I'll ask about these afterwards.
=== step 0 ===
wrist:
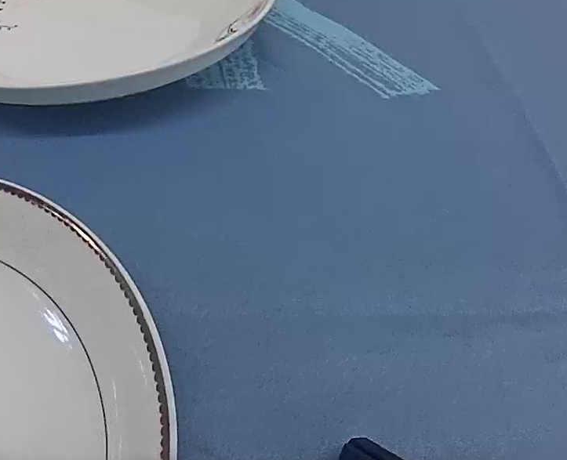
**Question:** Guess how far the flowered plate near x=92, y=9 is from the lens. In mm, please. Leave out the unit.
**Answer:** 274

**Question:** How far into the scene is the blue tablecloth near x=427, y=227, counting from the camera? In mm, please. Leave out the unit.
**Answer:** 209

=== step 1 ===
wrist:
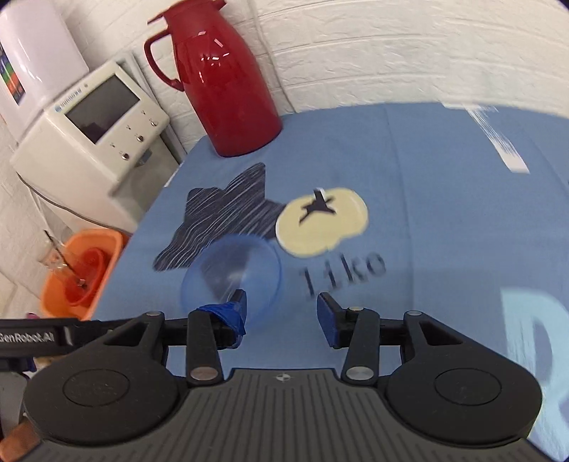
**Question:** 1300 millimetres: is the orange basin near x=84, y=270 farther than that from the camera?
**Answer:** nope

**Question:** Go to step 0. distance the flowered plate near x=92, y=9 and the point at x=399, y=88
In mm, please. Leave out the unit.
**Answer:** 156

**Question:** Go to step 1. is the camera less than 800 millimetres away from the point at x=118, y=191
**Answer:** yep

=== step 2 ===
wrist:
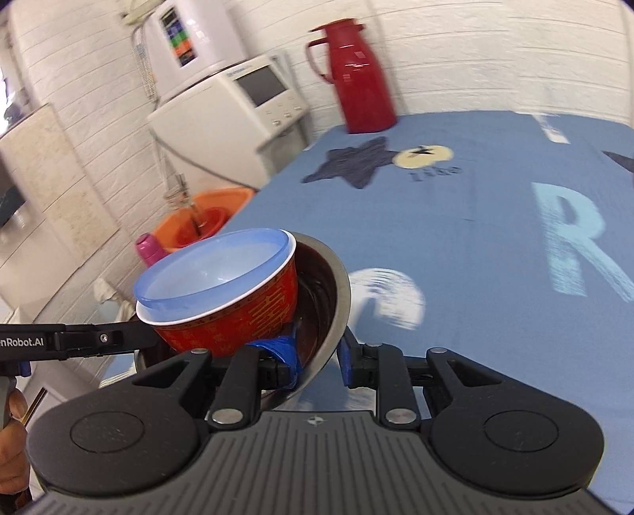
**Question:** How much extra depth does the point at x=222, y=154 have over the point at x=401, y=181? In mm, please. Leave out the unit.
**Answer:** 331

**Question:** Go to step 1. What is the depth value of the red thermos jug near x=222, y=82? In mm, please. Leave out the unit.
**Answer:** 364

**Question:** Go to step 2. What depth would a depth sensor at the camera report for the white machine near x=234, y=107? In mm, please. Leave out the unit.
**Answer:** 636

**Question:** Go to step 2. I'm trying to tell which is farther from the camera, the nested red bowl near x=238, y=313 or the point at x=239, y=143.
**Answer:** point at x=239, y=143

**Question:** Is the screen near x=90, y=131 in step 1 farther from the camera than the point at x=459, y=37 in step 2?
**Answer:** nope

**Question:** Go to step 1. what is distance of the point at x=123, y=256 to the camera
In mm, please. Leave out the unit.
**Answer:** 368

